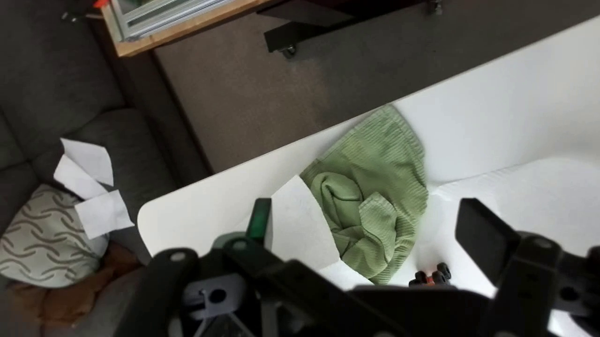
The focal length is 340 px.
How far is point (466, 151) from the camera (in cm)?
52.1
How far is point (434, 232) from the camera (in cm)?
57.2
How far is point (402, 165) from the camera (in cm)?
55.0
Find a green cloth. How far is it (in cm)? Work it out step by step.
Location: (363, 179)
Edges: (336, 143), (414, 240)
Apparent span = √((414 - 336)² + (240 - 143)²) = 124 px
Physical span ≈ 20.5 cm
Depth = focal length × physical span / apparent span = 340 × 20.5 / 124 = 56.2 cm
